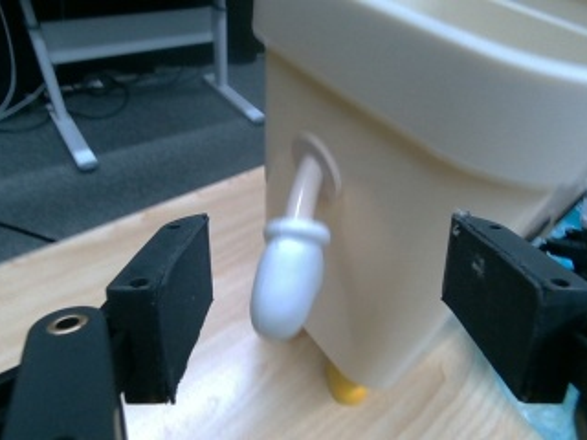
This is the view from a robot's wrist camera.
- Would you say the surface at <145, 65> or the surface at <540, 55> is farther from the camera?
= surface at <145, 65>
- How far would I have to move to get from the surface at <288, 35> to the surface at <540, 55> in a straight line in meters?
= 0.17
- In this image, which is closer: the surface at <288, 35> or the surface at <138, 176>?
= surface at <288, 35>
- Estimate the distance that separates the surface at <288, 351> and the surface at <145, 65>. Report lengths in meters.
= 2.02
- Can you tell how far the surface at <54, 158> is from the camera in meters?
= 1.47
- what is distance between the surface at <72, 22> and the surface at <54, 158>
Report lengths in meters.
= 0.51
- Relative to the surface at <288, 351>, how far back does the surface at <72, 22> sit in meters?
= 1.11
